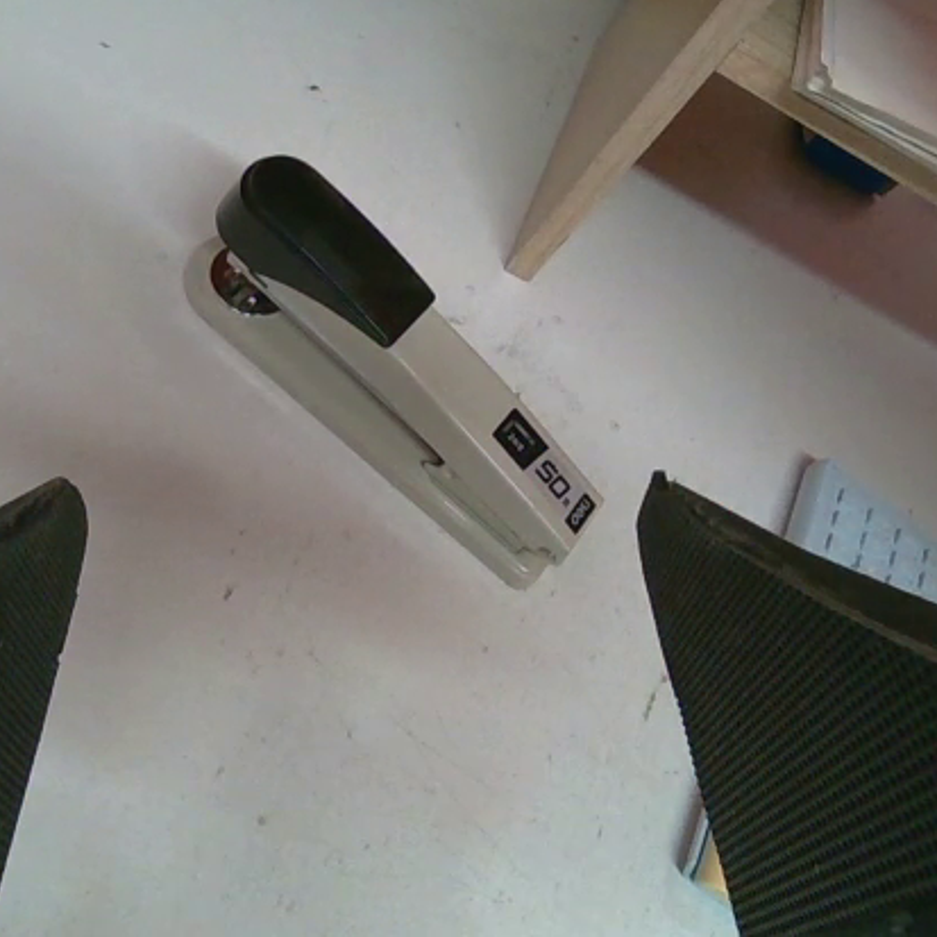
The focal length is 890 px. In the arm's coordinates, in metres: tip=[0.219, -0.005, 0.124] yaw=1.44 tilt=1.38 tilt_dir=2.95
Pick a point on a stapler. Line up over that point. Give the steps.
Stapler: pixel (302, 284)
Spot straight below the gripper: (227, 644)
Error right in the image ≈ 0.006 m
Error up in the image ≈ 0.090 m
Image right, in the arm's axes = (cos(yaw), sin(yaw)) = (cos(1.44), sin(1.44)) = (0.130, 0.991)
Image up, in the arm's axes = (-sin(yaw), cos(yaw)) = (-0.991, 0.130)
Move = error right · image right + error up · image up = 0.006 · (0.130, 0.991) + 0.090 · (-0.991, 0.130) = (-0.088, 0.018) m
Goal = tip + move = (0.219, -0.005) + (-0.088, 0.018) = (0.131, 0.013) m
Distance to move = √((-0.088)² + 0.018²) = 0.090 m
Lined up before the move (within 0.02 m)? 0.090 ≥ 0.02, so no
